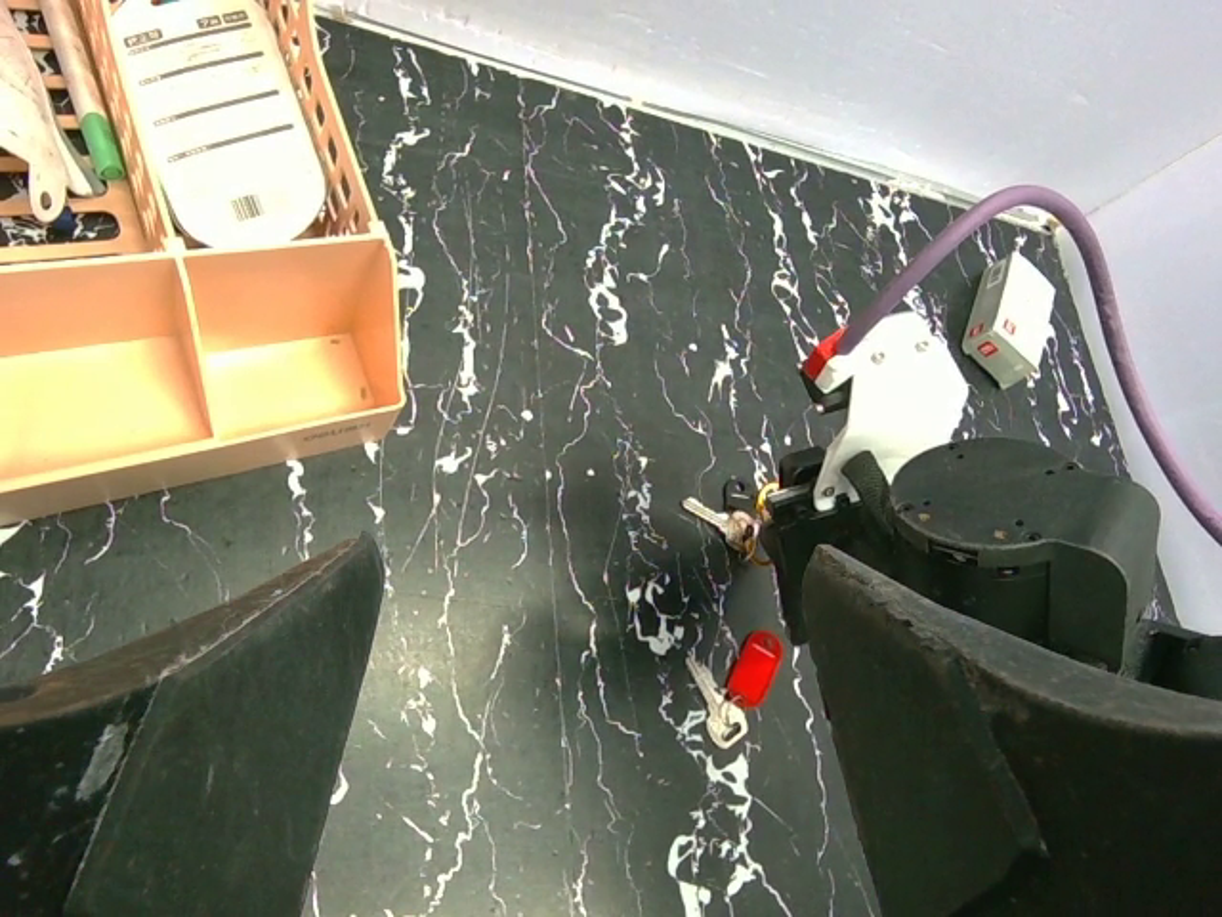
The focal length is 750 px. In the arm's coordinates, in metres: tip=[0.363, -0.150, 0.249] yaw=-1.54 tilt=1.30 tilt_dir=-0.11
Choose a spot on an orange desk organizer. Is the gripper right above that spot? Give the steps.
Orange desk organizer: pixel (163, 363)
Where the gripper would land: (363, 679)
Error right in the picture ≈ -0.108 m
Error up in the picture ≈ 0.129 m
Picture right, in the arm's axes = (cos(yaw), sin(yaw)) = (cos(-1.54), sin(-1.54)) = (0.031, -1.000)
Picture up, in the arm's axes = (-sin(yaw), cos(yaw)) = (1.000, 0.031)
Move = error right * picture right + error up * picture up = -0.108 * (0.031, -1.000) + 0.129 * (1.000, 0.031) = (0.126, 0.112) m
Target = tip + move = (0.363, -0.150) + (0.126, 0.112) = (0.489, -0.038) m
Distance to move = sqrt(0.126^2 + 0.112^2) = 0.169 m
Lined up (within 0.02 m)? 0.169 >= 0.02, so no
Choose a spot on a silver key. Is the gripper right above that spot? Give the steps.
Silver key: pixel (728, 721)
Where the gripper would land: (363, 679)
Error right in the picture ≈ 0.200 m
Error up in the picture ≈ -0.012 m
Picture right, in the arm's axes = (cos(yaw), sin(yaw)) = (cos(-1.54), sin(-1.54)) = (0.031, -1.000)
Picture up, in the arm's axes = (-sin(yaw), cos(yaw)) = (1.000, 0.031)
Move = error right * picture right + error up * picture up = 0.200 * (0.031, -1.000) + (-0.012) * (1.000, 0.031) = (-0.006, -0.200) m
Target = tip + move = (0.363, -0.150) + (-0.006, -0.200) = (0.357, -0.350) m
Distance to move = sqrt((-0.006)^2 + (-0.200)^2) = 0.200 m
Lined up (within 0.02 m)? 0.200 >= 0.02, so no
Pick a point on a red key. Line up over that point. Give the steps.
Red key: pixel (753, 673)
Where the gripper would land: (363, 679)
Error right in the picture ≈ 0.215 m
Error up in the picture ≈ 0.014 m
Picture right, in the arm's axes = (cos(yaw), sin(yaw)) = (cos(-1.54), sin(-1.54)) = (0.031, -1.000)
Picture up, in the arm's axes = (-sin(yaw), cos(yaw)) = (1.000, 0.031)
Move = error right * picture right + error up * picture up = 0.215 * (0.031, -1.000) + 0.014 * (1.000, 0.031) = (0.021, -0.215) m
Target = tip + move = (0.363, -0.150) + (0.021, -0.215) = (0.384, -0.365) m
Distance to move = sqrt(0.021^2 + (-0.215)^2) = 0.216 m
Lined up before moving (within 0.02 m)? 0.216 >= 0.02, so no
